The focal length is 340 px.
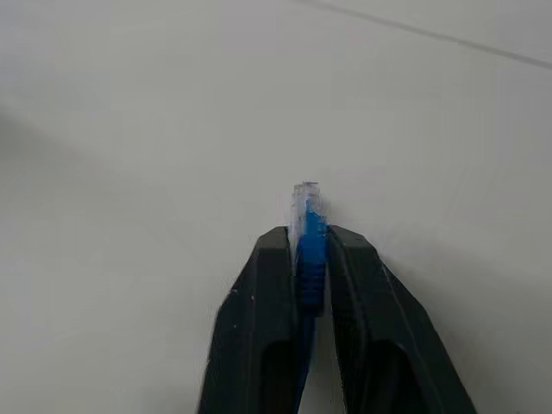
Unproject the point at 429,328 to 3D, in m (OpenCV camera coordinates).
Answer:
(0.029, 0.022, 0.062)

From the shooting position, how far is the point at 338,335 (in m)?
0.075

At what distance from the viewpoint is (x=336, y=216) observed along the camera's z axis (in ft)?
0.371

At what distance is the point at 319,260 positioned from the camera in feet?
0.286

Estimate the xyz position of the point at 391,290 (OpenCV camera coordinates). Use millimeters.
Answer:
(24, 16, 67)

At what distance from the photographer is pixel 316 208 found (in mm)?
103

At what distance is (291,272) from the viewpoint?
2.80 inches

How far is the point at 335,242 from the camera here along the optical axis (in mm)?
82

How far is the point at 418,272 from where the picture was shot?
0.335 ft

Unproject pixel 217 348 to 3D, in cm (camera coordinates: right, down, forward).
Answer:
(-1.0, 2.6, 6.2)

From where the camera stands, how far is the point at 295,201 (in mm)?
115

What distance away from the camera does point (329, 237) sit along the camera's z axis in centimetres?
9.0
